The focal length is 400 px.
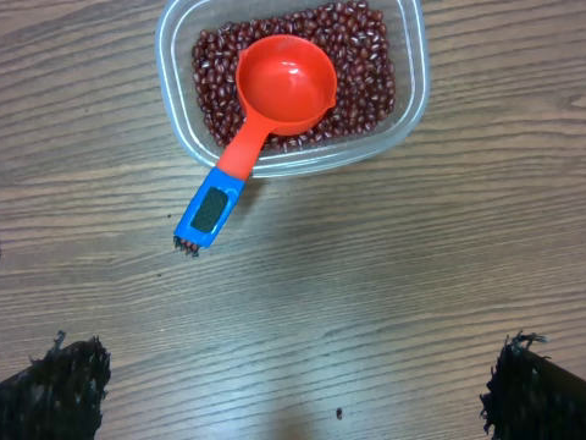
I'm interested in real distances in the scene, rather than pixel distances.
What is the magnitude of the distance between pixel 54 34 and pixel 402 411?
42.2cm

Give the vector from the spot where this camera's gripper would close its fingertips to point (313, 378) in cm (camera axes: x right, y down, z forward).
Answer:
(1.6, 10.6, 25.6)

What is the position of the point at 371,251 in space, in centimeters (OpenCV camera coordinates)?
(6.6, 2.6, 33.0)

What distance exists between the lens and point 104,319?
0.339 meters

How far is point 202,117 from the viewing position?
0.887 ft

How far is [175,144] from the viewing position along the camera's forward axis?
0.312m

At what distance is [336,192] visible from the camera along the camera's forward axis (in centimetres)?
32.1

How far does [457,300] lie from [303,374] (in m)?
0.149

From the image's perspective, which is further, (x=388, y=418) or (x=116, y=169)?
(x=388, y=418)

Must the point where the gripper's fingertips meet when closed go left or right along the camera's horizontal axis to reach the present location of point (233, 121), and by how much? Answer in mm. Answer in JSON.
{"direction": "left", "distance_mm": 43}

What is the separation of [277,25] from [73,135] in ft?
0.584

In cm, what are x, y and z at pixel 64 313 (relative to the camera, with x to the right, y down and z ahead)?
(-19.2, 7.9, 33.8)

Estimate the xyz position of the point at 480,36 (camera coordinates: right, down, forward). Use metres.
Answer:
(0.145, -0.142, 0.299)

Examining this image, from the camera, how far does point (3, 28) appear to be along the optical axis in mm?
296

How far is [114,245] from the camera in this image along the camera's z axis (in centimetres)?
32.7

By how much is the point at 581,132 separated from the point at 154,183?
348 millimetres

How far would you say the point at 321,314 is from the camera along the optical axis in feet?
1.115

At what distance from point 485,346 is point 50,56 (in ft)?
1.399

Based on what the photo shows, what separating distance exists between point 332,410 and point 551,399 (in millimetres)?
315

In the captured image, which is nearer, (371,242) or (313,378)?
(371,242)

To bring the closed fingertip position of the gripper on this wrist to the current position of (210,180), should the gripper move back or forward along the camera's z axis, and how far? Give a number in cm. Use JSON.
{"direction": "forward", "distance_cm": 13.7}

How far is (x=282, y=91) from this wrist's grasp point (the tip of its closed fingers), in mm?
209

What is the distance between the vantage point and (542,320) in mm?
343

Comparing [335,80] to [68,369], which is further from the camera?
[335,80]

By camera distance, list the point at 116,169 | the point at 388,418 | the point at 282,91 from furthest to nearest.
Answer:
the point at 388,418 → the point at 116,169 → the point at 282,91

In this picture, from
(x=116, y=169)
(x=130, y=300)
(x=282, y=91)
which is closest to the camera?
(x=282, y=91)

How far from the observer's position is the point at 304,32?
10.56 inches
